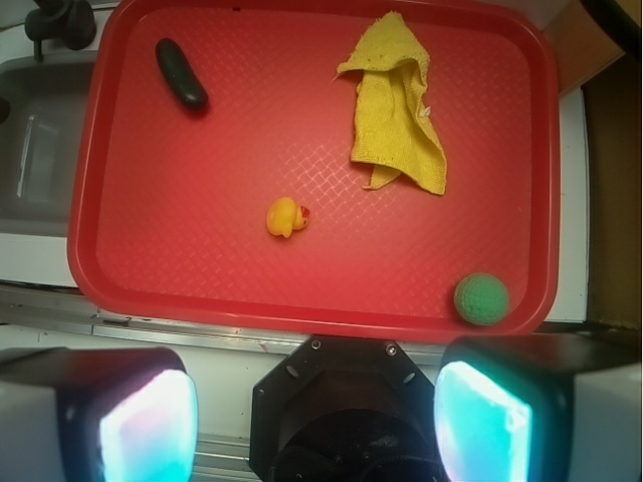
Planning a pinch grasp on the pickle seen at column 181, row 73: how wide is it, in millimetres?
Something like 24 mm.
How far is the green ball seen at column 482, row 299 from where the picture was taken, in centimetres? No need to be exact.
Roughly 25 cm.
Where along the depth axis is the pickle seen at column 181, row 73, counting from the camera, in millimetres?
The depth is 272 mm.
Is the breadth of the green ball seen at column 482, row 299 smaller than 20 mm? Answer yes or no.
no
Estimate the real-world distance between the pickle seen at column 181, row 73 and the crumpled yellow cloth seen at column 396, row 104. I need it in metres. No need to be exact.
Around 0.19 m.
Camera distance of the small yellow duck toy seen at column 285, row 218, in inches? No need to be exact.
11 in from the camera.
